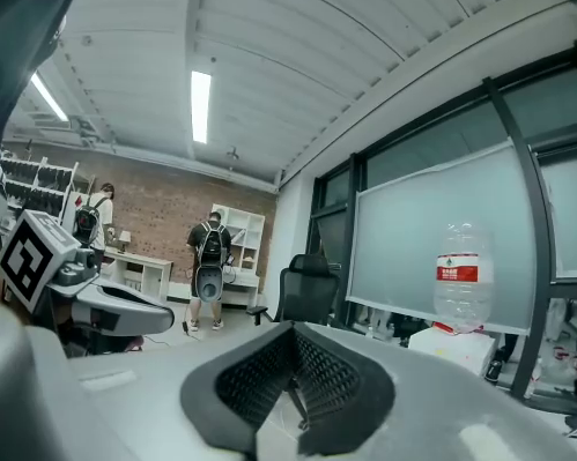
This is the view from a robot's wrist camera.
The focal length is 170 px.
Input: What's the distance from my viewpoint to point <318, 191>?
Output: I'd estimate 2.79 meters.
Input: What's the distance from my viewpoint to point <286, 243>?
Output: I'd estimate 2.74 meters.
Input: What's the distance from my viewpoint to point <285, 187>?
Output: I'd estimate 3.35 meters.
Input: What's the distance from my viewpoint to point <413, 267>?
Output: I'd estimate 1.19 meters.
Input: What's the distance from my viewpoint to point <345, 237>?
Output: I'd estimate 1.90 meters.
Input: What's the distance from my viewpoint to point <332, 205>?
Output: I'd estimate 2.29 meters.
